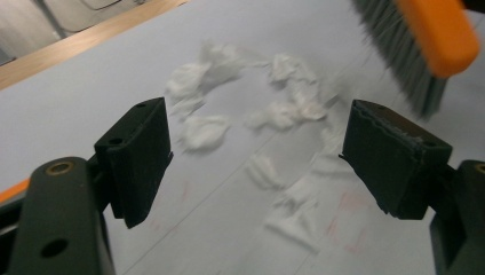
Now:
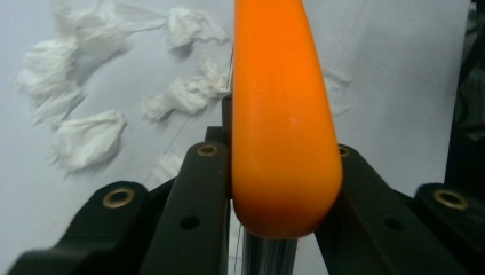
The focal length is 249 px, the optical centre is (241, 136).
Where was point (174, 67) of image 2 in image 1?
[271, 94]
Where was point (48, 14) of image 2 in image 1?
[190, 48]
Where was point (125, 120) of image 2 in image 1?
[229, 124]
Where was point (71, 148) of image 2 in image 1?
[190, 134]
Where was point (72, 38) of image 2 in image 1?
[208, 64]
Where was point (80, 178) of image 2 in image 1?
[192, 156]
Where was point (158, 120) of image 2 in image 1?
[253, 129]
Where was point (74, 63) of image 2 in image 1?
[202, 81]
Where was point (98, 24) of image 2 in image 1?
[224, 58]
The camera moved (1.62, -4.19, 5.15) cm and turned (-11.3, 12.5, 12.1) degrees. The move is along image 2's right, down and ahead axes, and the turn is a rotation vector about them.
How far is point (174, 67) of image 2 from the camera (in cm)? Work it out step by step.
Match in image 1: (271, 94)
Lens distortion: small
Corrected for the turn = (271, 94) rotated by (11.3, -12.5, -12.1) degrees = (201, 41)
Disparity in x = 201 - 174 = 27 px
Pixels from centre = 201 - 241 = -40 px
Depth = (focal length * move right - pixels from centre * move ahead) / disparity = (249 * 1.62 - (-40) * 5.15) / 27 = (403.38 - (-206)) / 27 = 609.38 / 27 = 22.6 cm
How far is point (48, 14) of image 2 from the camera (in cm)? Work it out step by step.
Match in image 1: (190, 48)
Lens distortion: small
Corrected for the turn = (190, 48) rotated by (11.3, -12.5, -12.1) degrees = (95, -1)
Disparity in x = 95 - 48 = 47 px
Pixels from centre = 95 - 241 = -146 px
Depth = (focal length * move right - pixels from centre * move ahead) / disparity = (249 * 1.62 - (-146) * 5.15) / 47 = (403.38 - (-751.9)) / 47 = 1155.28 / 47 = 24.6 cm
